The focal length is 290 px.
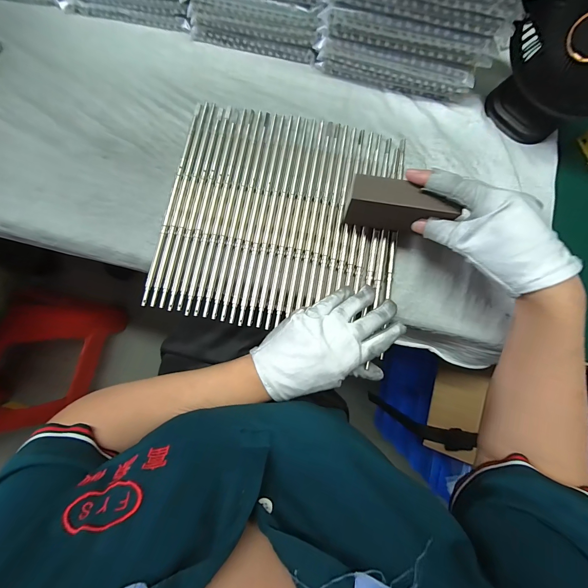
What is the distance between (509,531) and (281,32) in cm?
53.2

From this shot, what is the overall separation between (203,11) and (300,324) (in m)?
0.400

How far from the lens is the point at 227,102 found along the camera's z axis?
1.178 feet

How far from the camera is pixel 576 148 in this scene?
369 mm

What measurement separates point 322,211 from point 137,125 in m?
0.261

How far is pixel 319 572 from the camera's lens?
0.495 feet

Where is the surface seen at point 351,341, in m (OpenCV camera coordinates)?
(0.053, 0.044, 0.277)

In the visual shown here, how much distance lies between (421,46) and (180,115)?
0.957ft

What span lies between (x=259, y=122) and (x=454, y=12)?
220 millimetres

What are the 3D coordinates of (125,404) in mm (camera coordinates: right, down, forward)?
(-160, 104, 273)

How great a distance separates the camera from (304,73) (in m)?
0.376

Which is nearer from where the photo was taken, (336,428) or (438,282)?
(336,428)

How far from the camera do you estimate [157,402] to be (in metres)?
0.272

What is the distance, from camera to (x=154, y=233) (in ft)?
1.074

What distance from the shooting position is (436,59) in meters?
0.317

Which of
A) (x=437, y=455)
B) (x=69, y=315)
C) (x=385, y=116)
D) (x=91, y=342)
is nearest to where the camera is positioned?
(x=385, y=116)

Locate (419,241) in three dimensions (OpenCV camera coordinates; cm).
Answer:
(14.1, -6.0, 32.9)

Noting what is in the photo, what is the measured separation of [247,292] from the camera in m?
0.319

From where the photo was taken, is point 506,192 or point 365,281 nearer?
point 506,192

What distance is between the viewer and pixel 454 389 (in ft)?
1.632

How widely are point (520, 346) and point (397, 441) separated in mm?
653

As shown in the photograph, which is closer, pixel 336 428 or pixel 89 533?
pixel 89 533

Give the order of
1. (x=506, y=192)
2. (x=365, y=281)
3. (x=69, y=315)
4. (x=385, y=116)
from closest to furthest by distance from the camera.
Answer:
(x=506, y=192) < (x=365, y=281) < (x=385, y=116) < (x=69, y=315)
